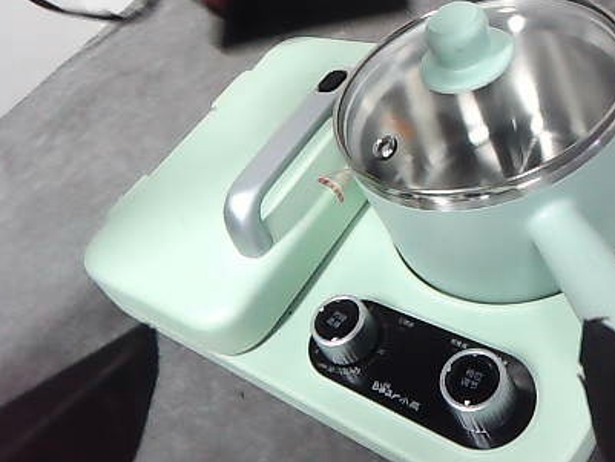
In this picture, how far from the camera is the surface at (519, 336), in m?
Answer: 0.349 meters.
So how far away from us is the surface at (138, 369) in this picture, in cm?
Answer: 11.8 centimeters.
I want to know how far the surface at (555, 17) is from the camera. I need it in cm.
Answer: 35.0 centimeters.
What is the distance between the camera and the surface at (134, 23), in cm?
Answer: 92.5 centimeters.
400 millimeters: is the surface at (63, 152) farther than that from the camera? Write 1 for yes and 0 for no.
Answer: 1
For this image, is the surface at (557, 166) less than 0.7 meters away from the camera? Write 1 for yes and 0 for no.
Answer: 1
